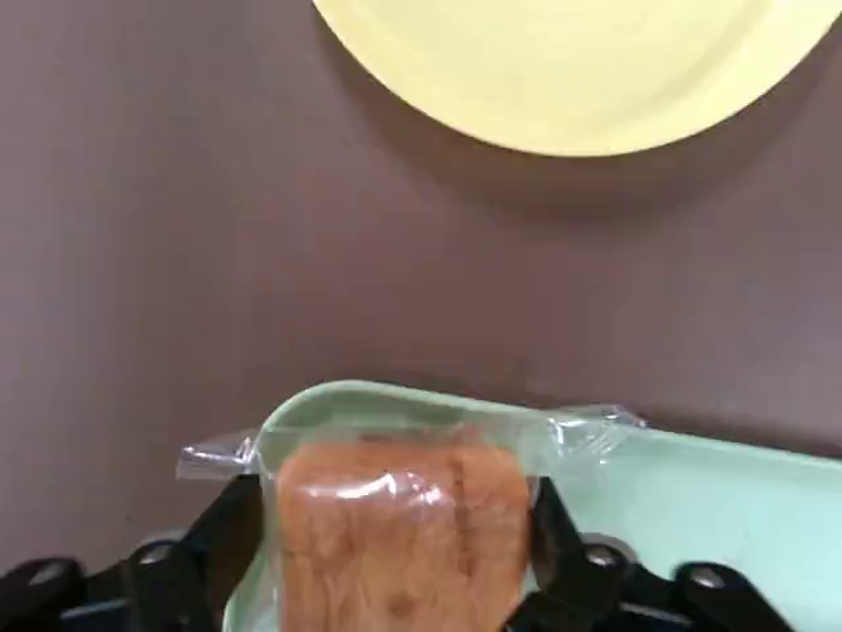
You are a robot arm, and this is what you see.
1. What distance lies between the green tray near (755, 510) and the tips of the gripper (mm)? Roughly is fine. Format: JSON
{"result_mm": 132}
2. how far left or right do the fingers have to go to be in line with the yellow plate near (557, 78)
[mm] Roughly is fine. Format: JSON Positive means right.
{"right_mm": 51}
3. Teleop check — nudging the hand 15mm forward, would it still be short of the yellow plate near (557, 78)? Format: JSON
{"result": true}
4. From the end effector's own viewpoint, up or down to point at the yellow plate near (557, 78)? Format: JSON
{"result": "up"}
